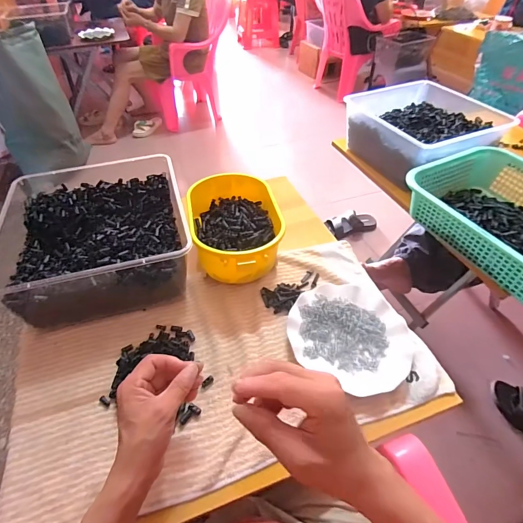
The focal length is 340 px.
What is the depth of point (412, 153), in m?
0.853
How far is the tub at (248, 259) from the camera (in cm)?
66.7
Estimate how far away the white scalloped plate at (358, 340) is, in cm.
54.5
